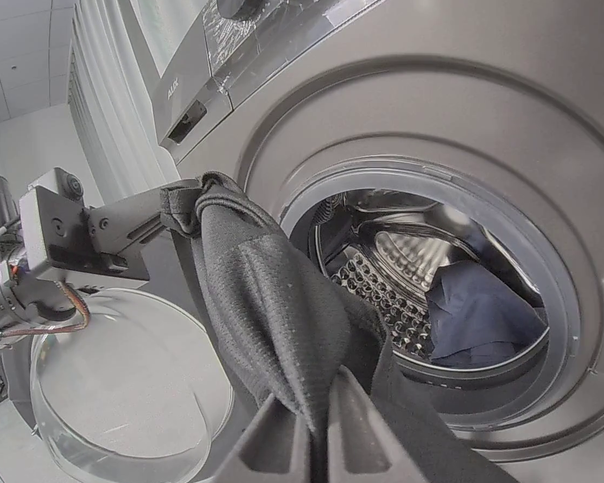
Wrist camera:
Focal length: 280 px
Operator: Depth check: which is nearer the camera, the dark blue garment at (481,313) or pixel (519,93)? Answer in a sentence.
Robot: Pixel (519,93) is nearer.
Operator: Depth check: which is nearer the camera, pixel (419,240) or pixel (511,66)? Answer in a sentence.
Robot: Pixel (511,66) is nearer.
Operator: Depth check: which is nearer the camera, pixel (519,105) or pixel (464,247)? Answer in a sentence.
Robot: Pixel (519,105) is nearer.
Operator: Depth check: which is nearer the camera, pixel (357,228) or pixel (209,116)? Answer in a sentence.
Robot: Pixel (209,116) is nearer.
